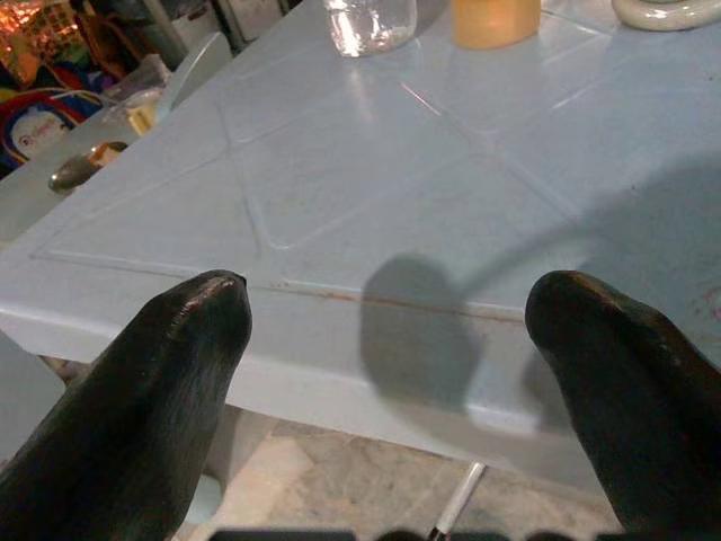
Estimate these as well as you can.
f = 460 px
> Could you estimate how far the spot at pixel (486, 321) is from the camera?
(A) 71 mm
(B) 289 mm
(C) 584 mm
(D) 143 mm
D
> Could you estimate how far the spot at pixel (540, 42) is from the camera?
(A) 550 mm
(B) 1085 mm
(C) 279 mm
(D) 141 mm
C
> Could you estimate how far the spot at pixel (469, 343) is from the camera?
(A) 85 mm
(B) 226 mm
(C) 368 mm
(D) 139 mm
D
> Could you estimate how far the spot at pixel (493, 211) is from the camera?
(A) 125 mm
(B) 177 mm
B
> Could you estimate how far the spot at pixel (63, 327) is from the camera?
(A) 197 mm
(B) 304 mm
A
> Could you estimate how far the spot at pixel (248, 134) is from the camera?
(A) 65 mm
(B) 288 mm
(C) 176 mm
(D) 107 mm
B
